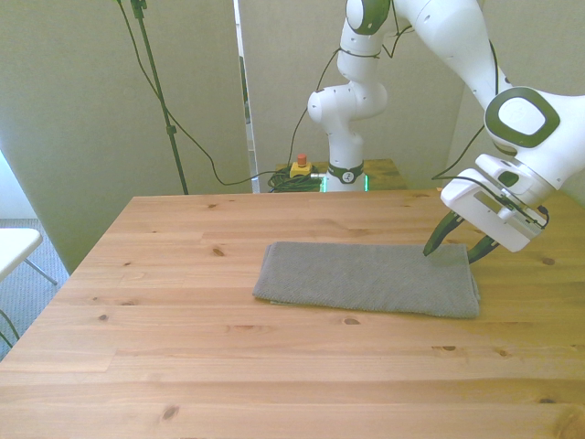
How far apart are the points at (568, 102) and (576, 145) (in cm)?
7.1
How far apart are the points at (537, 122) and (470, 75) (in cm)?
21.0
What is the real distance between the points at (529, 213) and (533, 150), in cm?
11.5
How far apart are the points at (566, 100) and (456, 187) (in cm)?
20.5
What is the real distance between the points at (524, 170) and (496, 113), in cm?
10.3
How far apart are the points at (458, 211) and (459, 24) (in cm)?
33.5
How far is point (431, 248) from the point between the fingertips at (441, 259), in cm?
4.7
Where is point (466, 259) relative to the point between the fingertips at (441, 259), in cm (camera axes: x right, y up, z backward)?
4.9, 0.0, 0.1
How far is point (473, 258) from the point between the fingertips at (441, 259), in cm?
5.9
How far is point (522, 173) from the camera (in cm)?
58.1
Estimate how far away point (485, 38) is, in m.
0.676
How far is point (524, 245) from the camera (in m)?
0.665
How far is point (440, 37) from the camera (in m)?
0.665
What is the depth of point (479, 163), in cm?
60.9
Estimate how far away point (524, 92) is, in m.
0.577
